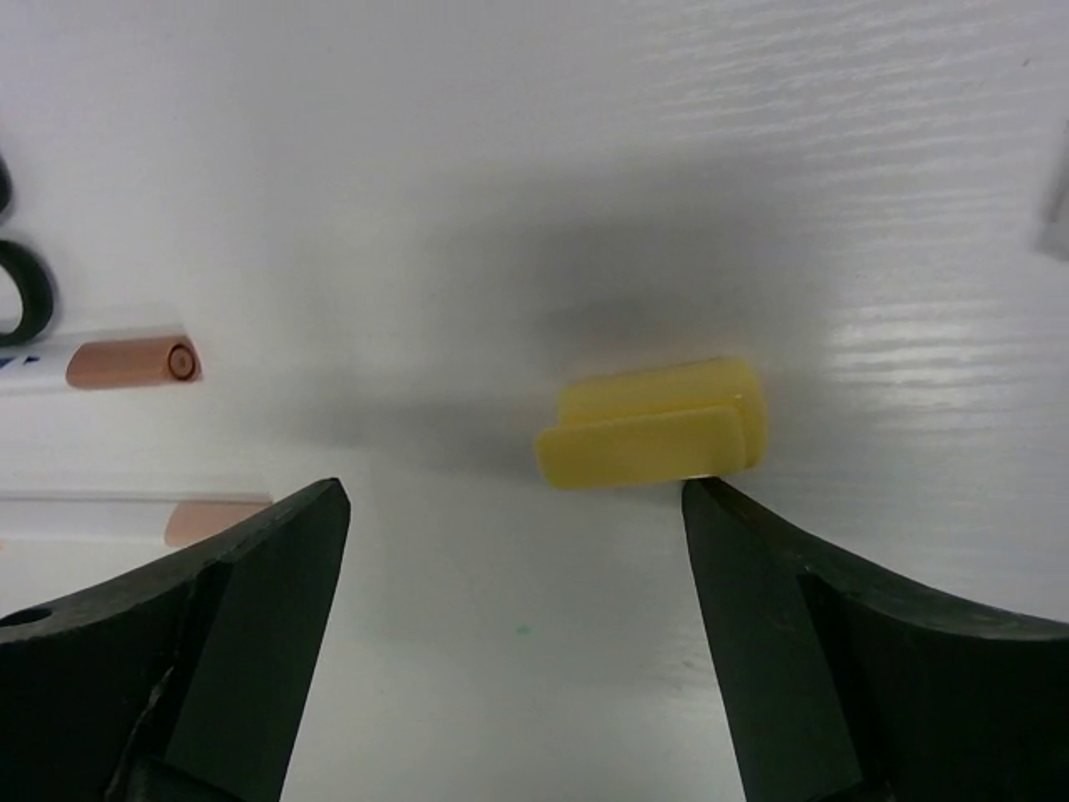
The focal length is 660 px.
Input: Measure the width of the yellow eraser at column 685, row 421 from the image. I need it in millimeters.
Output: 24 millimeters
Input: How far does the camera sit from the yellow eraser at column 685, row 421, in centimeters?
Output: 13.2 centimeters
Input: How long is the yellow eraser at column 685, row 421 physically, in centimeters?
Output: 4.7 centimeters
